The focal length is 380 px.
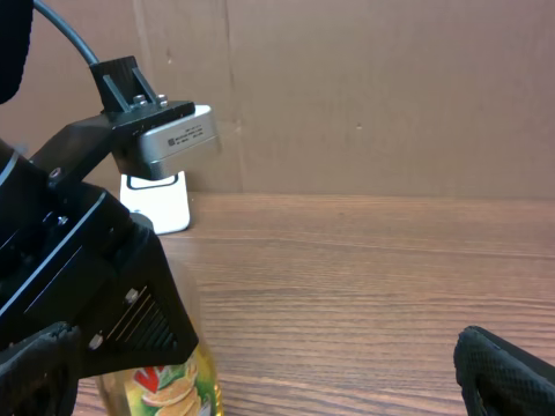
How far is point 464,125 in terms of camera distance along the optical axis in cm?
54.9

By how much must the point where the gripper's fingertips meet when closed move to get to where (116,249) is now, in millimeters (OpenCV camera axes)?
(-62, -18, 51)

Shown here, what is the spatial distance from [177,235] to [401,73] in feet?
1.288

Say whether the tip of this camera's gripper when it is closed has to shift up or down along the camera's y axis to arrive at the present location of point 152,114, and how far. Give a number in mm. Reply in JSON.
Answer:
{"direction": "up", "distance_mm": 75}

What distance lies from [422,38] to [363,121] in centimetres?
13.6

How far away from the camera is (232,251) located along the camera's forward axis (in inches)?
19.00

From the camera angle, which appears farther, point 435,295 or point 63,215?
point 435,295

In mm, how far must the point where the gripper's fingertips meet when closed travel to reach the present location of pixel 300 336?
264

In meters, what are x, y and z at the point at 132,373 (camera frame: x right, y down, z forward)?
(-0.071, 0.081, 0.183)

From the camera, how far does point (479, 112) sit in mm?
537

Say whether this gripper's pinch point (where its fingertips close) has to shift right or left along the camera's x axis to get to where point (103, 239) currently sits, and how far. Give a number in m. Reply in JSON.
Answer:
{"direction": "left", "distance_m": 0.062}

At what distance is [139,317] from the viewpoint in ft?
0.548

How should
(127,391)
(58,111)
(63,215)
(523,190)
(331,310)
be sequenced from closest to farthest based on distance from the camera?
1. (63,215)
2. (127,391)
3. (331,310)
4. (523,190)
5. (58,111)

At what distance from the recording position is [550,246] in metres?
0.458

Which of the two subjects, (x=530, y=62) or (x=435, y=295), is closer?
(x=435, y=295)

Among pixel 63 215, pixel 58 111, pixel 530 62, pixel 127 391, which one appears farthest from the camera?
pixel 58 111

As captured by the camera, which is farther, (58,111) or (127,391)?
(58,111)

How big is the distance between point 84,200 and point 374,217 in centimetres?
46.3

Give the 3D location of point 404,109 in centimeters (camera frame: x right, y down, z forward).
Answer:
(18.7, -14.6, 55.3)

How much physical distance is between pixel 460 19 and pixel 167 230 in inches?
19.20

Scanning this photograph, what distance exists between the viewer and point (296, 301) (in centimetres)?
39.0

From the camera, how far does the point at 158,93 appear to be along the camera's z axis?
607 millimetres

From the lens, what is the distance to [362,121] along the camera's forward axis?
1.873 feet

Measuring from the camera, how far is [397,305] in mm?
376

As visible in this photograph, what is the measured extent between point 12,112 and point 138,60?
11.12 inches

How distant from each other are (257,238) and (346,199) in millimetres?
180

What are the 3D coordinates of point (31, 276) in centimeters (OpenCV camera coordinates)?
(-7.8, 2.2, 11.8)
